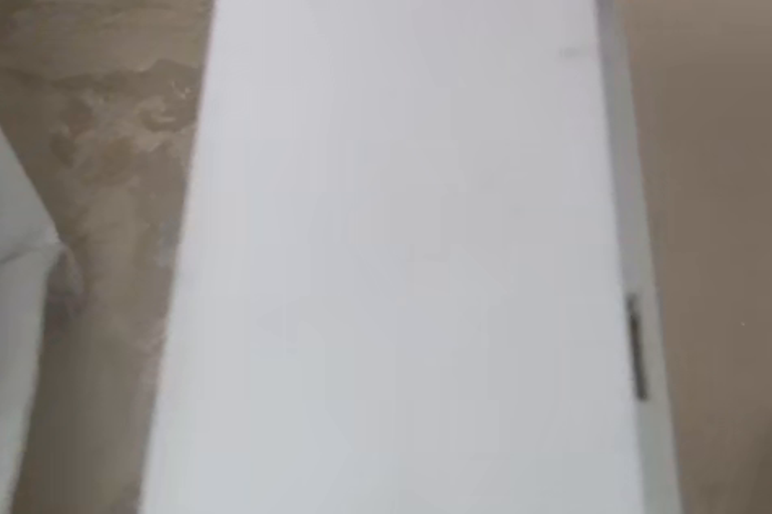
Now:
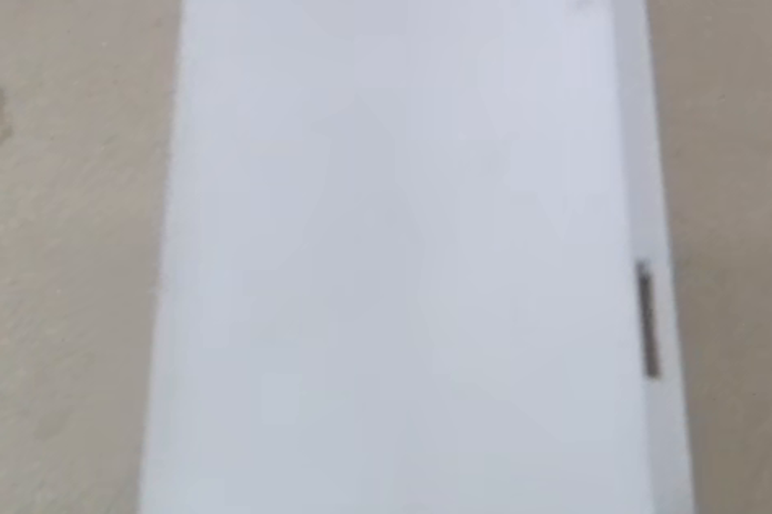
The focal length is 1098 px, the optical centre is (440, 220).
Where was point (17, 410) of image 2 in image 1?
hidden
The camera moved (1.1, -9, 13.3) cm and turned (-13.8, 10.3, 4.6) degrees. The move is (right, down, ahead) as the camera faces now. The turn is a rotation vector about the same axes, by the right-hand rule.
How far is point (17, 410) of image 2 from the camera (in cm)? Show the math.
Match in image 1: hidden, so can't triangulate
Depth by eye ≈ 15.6 cm
